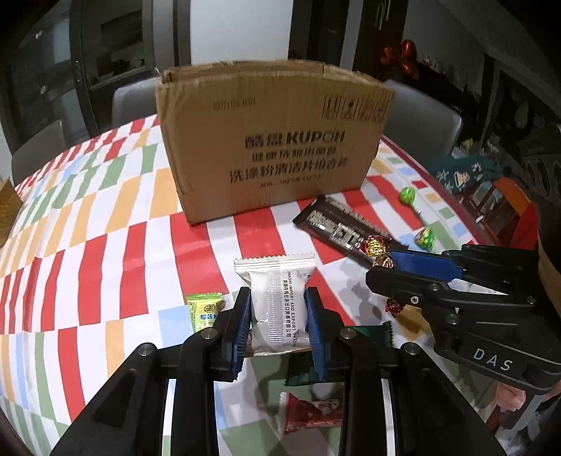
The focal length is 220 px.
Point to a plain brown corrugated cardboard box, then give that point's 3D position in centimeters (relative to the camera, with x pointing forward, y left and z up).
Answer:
(273, 140), at (17.7, 0.4, 8.7)

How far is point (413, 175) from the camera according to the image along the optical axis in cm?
33.6

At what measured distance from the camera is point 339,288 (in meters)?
0.19

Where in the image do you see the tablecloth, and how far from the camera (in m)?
[105,228], 0.215 m

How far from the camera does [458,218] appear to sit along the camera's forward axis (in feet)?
0.91

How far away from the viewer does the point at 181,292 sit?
0.18 meters

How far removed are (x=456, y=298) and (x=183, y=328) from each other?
19.1 centimetres

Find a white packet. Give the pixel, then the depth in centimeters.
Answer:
(277,298), 10.7 centimeters

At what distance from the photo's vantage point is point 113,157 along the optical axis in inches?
12.73

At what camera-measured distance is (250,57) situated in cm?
94.7

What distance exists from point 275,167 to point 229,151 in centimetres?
5.1

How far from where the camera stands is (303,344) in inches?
3.85

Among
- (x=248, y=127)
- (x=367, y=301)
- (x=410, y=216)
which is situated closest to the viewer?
(x=248, y=127)

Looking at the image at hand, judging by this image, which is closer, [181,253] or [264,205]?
[181,253]

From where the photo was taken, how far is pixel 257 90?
135 millimetres

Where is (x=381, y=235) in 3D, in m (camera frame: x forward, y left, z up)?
(0.217, -0.113, 0.004)

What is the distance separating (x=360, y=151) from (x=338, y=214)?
0.08 m

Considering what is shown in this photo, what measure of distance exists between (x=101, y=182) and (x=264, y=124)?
0.32 metres

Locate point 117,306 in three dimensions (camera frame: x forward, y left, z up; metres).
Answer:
(0.160, 0.156, -0.065)

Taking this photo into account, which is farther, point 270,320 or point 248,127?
point 248,127
